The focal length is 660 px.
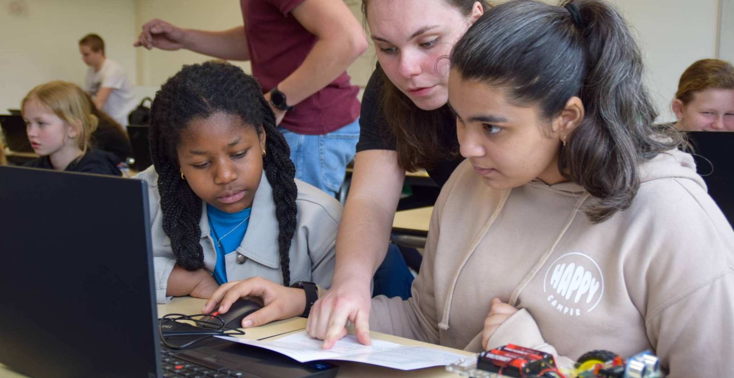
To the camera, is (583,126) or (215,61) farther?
(215,61)

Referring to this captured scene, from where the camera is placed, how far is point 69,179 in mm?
751

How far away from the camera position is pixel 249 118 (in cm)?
156

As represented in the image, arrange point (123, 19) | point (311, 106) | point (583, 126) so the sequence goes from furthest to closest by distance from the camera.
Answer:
point (123, 19) → point (311, 106) → point (583, 126)

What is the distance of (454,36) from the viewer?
1.30 metres

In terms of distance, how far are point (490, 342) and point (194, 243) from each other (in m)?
0.78

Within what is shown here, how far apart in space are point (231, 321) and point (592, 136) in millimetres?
691

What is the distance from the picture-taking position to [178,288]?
1.47 m

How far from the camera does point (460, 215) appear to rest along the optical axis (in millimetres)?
1267

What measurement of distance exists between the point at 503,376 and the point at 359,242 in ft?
2.21

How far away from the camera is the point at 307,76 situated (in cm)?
188

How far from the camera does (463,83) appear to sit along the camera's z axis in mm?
1029

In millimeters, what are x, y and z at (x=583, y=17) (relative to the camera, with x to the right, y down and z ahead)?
(343, -271, 1045)

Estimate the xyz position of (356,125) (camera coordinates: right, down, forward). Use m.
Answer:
(-0.03, -0.20, 2.13)

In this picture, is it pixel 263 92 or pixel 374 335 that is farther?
pixel 263 92

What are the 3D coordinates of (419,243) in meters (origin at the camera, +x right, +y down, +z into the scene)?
(0.19, 0.19, 2.36)

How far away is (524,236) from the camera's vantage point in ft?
3.70

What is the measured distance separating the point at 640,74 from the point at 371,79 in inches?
29.0

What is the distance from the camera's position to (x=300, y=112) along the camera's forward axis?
2.01 m

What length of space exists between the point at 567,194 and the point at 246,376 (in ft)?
1.93

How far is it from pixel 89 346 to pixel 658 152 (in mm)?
859

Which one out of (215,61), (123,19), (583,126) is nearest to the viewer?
(583,126)

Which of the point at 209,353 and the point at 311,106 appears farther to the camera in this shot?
the point at 311,106
